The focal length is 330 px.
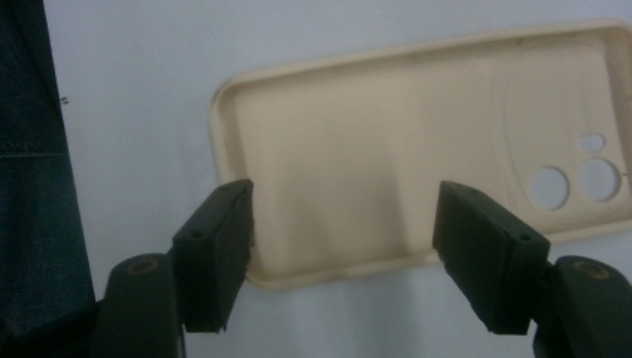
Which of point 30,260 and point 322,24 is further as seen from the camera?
point 30,260

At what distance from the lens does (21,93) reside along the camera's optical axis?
188 mm

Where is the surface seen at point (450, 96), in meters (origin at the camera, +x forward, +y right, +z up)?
(0.135, 0.056, 0.034)

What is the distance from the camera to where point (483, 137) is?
13.4 cm

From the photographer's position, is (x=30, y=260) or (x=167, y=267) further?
(x=30, y=260)

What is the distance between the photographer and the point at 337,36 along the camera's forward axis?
5.26 inches

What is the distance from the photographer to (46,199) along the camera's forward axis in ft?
0.62

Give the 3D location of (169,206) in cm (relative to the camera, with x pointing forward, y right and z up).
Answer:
(13.2, -6.0, -1.1)

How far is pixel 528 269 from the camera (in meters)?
0.07

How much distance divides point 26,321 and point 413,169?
215 mm

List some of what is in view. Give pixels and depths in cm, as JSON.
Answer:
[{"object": "beige phone case", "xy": [373, 157], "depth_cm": 13.3}]

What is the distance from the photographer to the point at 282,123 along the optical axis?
0.13 m

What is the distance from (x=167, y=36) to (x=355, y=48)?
0.08 meters

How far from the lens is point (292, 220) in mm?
133

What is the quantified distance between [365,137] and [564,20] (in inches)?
3.88

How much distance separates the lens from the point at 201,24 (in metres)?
0.13

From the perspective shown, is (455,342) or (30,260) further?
(30,260)

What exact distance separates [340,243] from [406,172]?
1.57 inches
